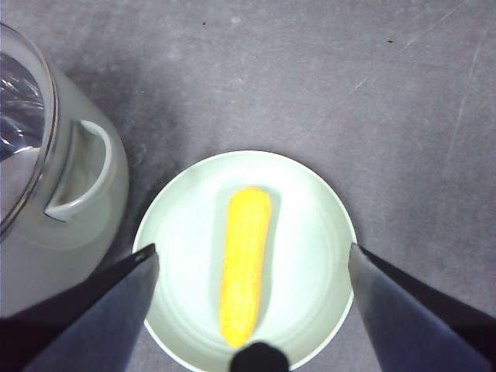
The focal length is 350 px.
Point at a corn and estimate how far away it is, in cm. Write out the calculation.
Location: (249, 213)
Opposite edges: (232, 346), (252, 186)
Size in the image = √((252 - 232)² + (346 - 186)²) = 161 px
Actual size ≈ 13.6 cm
Depth = focal length × actual size / size in the image = 350 × 13.6 / 161 = 29.6 cm
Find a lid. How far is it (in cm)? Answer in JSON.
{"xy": [26, 88], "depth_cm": 32.6}
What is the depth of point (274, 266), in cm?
32.7
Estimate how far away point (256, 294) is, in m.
0.291
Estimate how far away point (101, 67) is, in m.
0.440
